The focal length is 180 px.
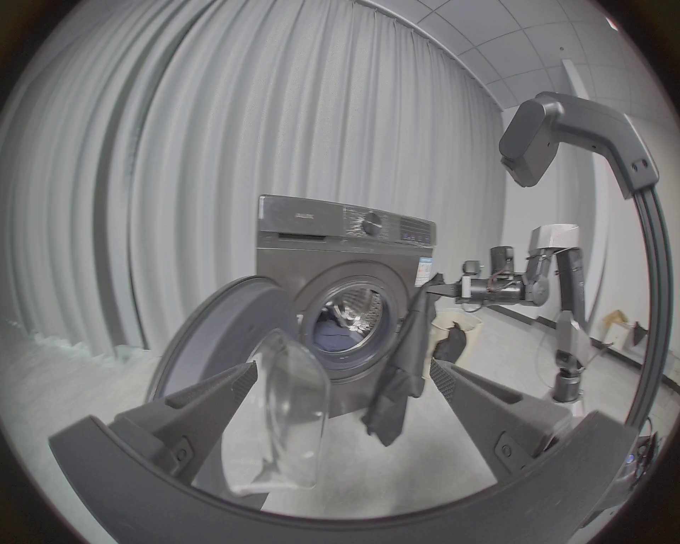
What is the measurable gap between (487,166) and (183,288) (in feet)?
9.272

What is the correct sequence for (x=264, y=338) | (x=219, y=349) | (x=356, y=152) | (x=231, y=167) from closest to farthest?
(x=219, y=349) < (x=264, y=338) < (x=231, y=167) < (x=356, y=152)

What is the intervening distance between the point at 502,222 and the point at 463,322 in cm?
178.0

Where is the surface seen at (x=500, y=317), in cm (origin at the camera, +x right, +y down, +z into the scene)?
(204.9, 59.3, 183.1)

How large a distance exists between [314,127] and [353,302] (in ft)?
3.231

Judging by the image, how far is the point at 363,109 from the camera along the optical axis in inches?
36.59

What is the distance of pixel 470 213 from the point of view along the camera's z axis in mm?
1517

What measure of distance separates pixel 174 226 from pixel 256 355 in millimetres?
932

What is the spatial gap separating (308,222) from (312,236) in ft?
0.128

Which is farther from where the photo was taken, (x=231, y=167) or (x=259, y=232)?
(x=231, y=167)

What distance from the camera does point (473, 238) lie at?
1.632 meters

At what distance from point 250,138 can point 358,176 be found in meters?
0.637

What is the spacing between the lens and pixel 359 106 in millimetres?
915

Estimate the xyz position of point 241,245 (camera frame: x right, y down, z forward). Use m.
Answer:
(-0.514, -0.135, 0.888)

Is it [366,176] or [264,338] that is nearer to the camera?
[264,338]

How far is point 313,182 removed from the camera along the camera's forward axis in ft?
3.119

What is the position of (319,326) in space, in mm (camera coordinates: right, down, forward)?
(-90, 250, 818)

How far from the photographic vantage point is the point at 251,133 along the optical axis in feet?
2.429

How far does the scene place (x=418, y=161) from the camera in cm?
115.6

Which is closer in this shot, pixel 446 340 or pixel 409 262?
pixel 409 262

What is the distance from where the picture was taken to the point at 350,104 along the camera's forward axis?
895mm

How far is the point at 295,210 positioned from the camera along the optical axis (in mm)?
421

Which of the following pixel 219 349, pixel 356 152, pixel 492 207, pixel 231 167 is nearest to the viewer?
pixel 219 349
